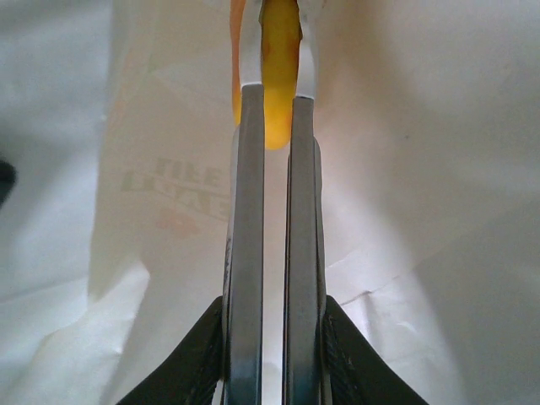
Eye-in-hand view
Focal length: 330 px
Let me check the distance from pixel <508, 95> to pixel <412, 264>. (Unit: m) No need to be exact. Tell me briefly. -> The distance from pixel <508, 95> to pixel <412, 264> is 0.11 metres.
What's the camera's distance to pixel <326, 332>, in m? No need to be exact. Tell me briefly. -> Pixel <326, 332> lies at roughly 0.07 metres from the camera.
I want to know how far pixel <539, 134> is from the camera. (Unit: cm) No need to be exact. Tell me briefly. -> Relative to the camera, pixel <539, 134> sits at a depth of 16 centimetres.
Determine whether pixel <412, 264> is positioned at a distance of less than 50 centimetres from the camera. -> yes
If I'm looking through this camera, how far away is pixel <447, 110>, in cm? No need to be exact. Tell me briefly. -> In camera coordinates, pixel <447, 110> has a depth of 19 centimetres.
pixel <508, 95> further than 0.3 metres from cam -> no
